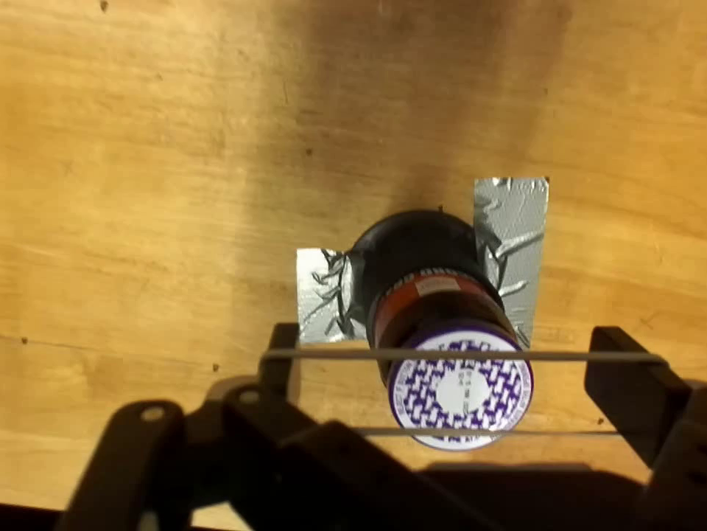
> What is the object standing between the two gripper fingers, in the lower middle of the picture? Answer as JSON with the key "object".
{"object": "jar"}
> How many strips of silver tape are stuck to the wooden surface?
There are two strips of silver tape.
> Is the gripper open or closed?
The gripper is open, with its fingers spread apart.
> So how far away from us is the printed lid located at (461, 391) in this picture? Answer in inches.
Looking through the camera, the printed lid located at (461, 391) is about 9 inches away.
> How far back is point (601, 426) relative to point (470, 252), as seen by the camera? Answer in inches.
Point (601, 426) is more remote from the camera than point (470, 252) by 3 inches.
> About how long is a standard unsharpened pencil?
A standard unsharpened pencil is about 19 centimetres long.
